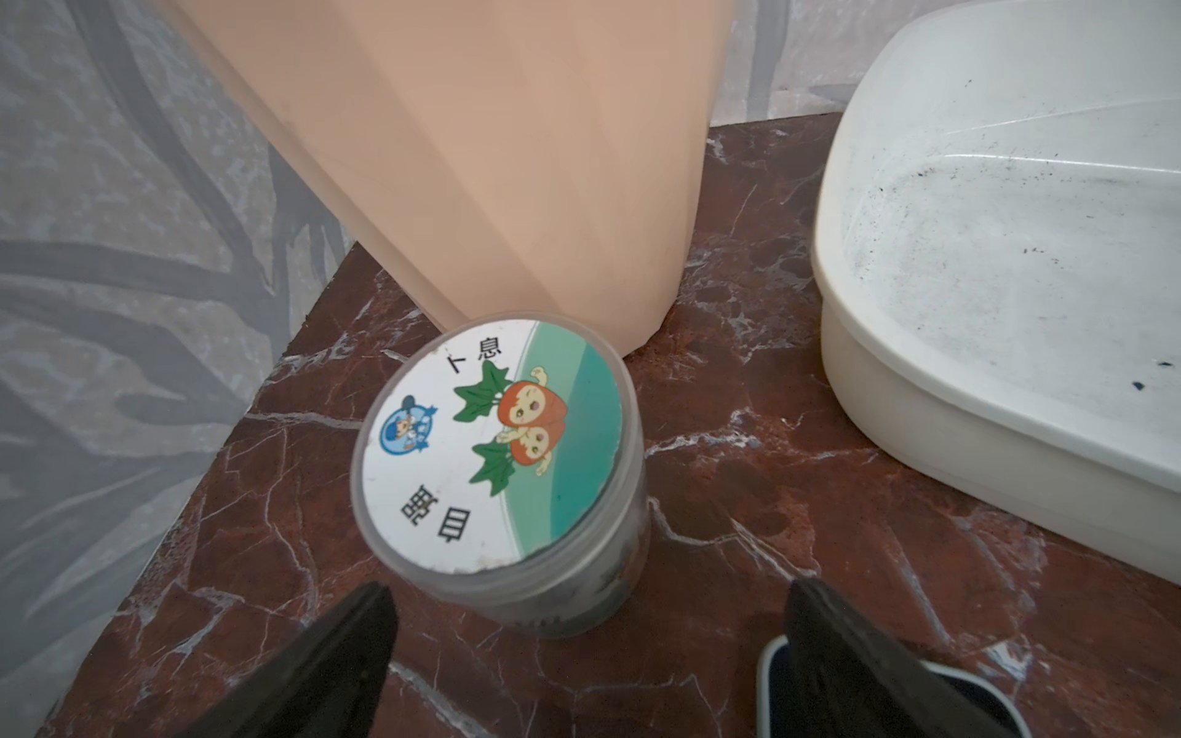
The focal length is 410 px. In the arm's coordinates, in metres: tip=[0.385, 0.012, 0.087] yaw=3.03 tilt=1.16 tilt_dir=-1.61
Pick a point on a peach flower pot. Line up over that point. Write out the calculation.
Peach flower pot: at (510, 158)
Where the gripper would land: (622, 650)
Gap right in the picture ≈ -0.014 m
Gap up in the picture ≈ 0.095 m
Picture right, in the arm's axes = (cos(yaw), sin(yaw)) = (cos(3.03), sin(3.03)) = (-0.994, 0.111)
Picture up, in the arm's axes = (-sin(yaw), cos(yaw)) = (-0.111, -0.994)
Move = gap right × picture right + gap up × picture up = -0.014 × (-0.994, 0.111) + 0.095 × (-0.111, -0.994) = (0.003, -0.096) m
Goal = tip + move = (0.385, 0.012) + (0.003, -0.096) = (0.388, -0.084) m
Length of the move = √(0.003² + (-0.096)²) = 0.096 m
Lined up before the move (within 0.02 m)? 0.096 ≥ 0.02, so no
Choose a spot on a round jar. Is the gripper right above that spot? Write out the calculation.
Round jar: at (493, 441)
Where the gripper would land: (622, 650)
Gap right in the picture ≈ -0.025 m
Gap up in the picture ≈ 0.036 m
Picture right, in the arm's axes = (cos(yaw), sin(yaw)) = (cos(3.03), sin(3.03)) = (-0.994, 0.111)
Picture up, in the arm's axes = (-sin(yaw), cos(yaw)) = (-0.111, -0.994)
Move = gap right × picture right + gap up × picture up = -0.025 × (-0.994, 0.111) + 0.036 × (-0.111, -0.994) = (0.021, -0.039) m
Goal = tip + move = (0.385, 0.012) + (0.021, -0.039) = (0.406, -0.027) m
Length of the move = √(0.021² + (-0.039)²) = 0.044 m
Lined up (within 0.02 m)? 0.044 ≥ 0.02, so no
